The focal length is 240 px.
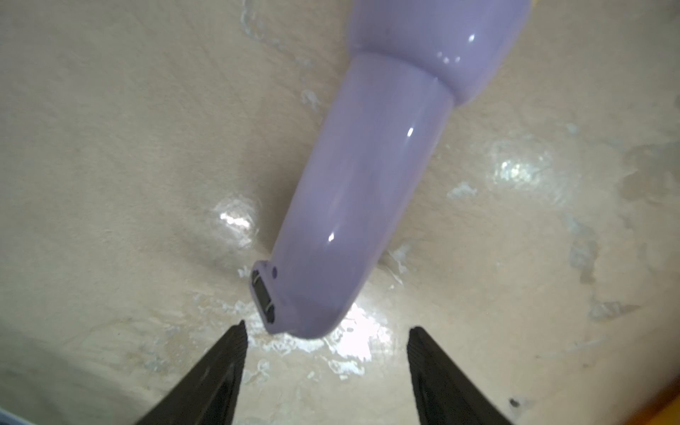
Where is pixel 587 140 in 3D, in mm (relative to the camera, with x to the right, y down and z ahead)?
(114, -27, 105)

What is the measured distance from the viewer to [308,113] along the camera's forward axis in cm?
9.5

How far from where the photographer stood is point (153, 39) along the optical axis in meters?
0.09

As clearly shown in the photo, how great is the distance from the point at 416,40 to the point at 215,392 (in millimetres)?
110

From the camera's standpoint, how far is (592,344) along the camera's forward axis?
5.15 inches

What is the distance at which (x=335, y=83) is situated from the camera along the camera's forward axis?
0.304 feet

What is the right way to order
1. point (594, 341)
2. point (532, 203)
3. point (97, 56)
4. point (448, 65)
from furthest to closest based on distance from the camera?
point (594, 341) > point (532, 203) > point (97, 56) > point (448, 65)

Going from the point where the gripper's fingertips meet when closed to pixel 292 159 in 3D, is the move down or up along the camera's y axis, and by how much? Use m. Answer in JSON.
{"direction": "up", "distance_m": 0.069}

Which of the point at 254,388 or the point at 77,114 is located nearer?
the point at 77,114

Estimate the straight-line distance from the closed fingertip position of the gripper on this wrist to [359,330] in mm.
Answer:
32

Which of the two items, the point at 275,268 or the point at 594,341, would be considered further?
the point at 594,341

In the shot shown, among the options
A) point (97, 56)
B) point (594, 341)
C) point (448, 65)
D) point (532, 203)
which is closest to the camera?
point (448, 65)

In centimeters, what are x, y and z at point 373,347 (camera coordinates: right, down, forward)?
(2.3, 6.9, 12.5)

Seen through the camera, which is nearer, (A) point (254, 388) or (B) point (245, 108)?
(B) point (245, 108)

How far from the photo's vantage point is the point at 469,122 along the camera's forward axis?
101mm

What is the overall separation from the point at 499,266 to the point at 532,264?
1.7 centimetres

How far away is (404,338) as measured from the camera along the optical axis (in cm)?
12.4

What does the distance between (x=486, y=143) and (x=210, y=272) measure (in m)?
0.13

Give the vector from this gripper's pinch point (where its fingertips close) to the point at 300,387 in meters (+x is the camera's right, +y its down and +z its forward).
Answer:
(-0.016, 0.041, 0.033)

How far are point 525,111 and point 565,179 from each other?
0.120ft

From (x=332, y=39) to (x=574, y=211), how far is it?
0.13 meters

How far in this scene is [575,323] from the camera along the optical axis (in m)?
0.13

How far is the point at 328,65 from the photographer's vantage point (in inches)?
3.59

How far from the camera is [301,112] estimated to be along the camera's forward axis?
0.10 m

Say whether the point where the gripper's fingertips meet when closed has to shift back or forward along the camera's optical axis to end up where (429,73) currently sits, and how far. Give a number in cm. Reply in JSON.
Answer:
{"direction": "back", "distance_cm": 2.8}

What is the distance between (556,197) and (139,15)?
18.7 cm

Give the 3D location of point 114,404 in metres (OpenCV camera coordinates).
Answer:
(-0.114, 0.098, 0.126)
